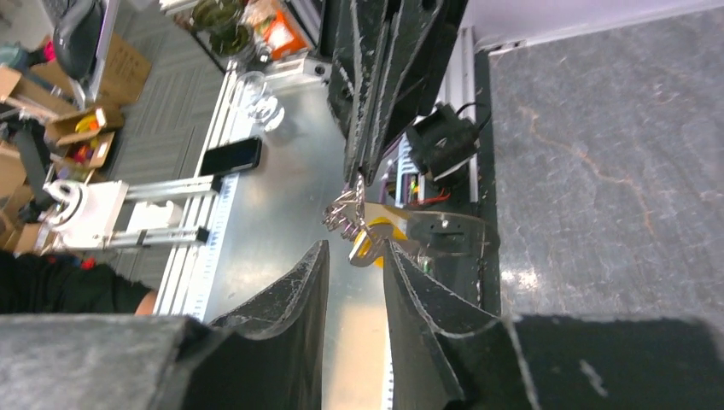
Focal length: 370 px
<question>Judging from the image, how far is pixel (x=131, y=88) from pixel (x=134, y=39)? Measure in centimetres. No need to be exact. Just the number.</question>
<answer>74</answer>
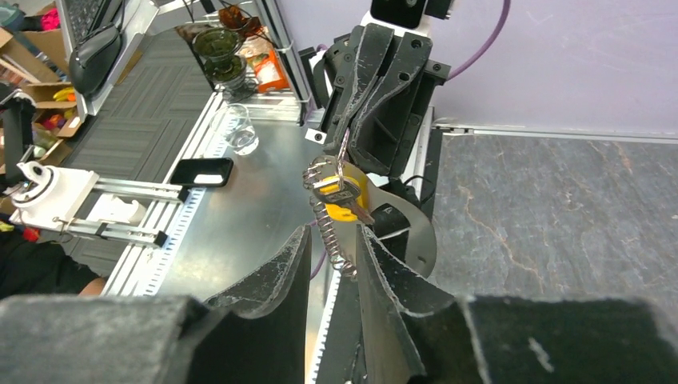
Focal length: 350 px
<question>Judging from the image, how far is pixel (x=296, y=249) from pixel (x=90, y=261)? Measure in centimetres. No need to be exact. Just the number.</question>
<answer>206</answer>
